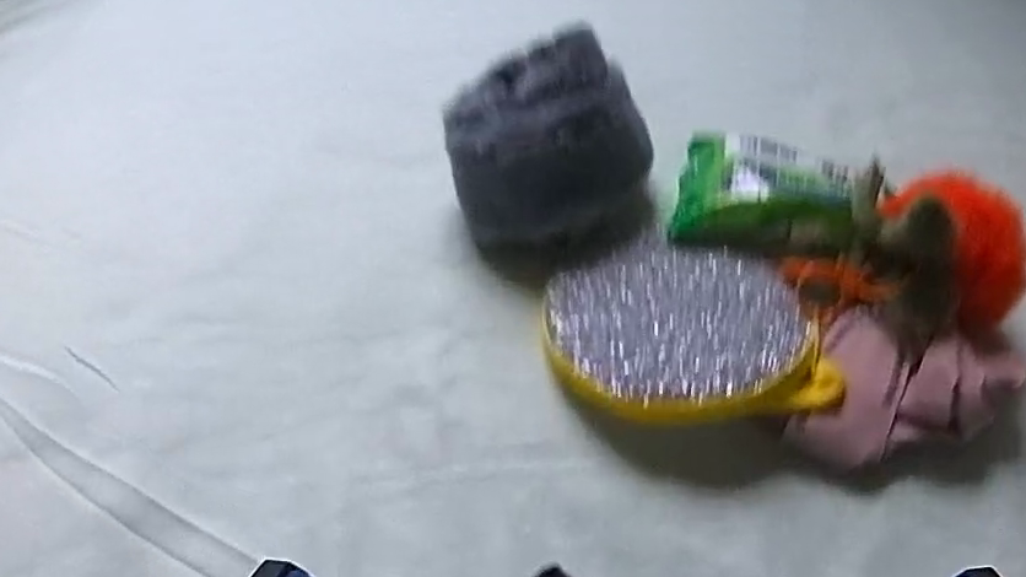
If the left and right halves of the photo were swapped, would the part of the pink cloth at (902, 394) end up in the right half?
no
In Hebrew reading order, which of the orange pompom or the grey fuzzy hat would be read first?
the orange pompom
If you push the orange pompom toward the centre of the photo, on which side of it are you, right or left?
right
Would cropping away the left half of the photo leave the round silver scrubber in it?
yes
In a left-to-right scan of the image, is the pink cloth at (902, 394) met after or before the midpoint?
after
With a barrier placed midway between the green wipes packet at (755, 185) and the grey fuzzy hat, which side of it in the image, right or left, would the arm reach to grab the green wipes packet at (755, 185)?
right
